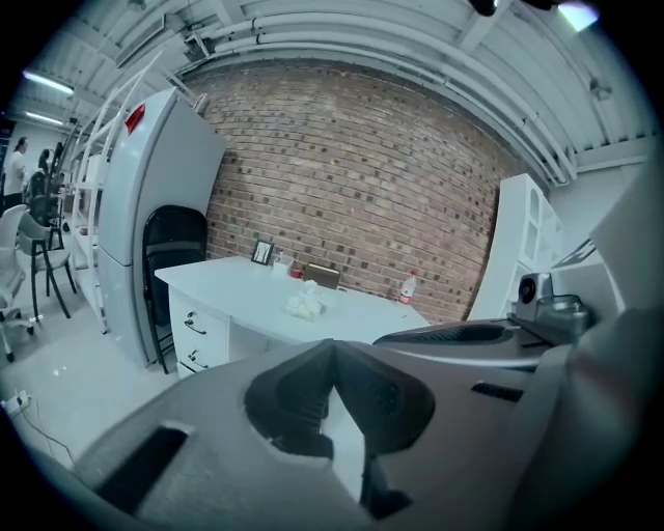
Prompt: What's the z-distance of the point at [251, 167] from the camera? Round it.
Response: 89 cm

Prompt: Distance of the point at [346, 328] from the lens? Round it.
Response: 50 cm

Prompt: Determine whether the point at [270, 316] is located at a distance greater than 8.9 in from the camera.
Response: Yes

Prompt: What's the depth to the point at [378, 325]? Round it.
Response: 57 cm

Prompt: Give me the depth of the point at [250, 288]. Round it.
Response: 57 cm

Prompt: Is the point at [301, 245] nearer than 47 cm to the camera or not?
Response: No

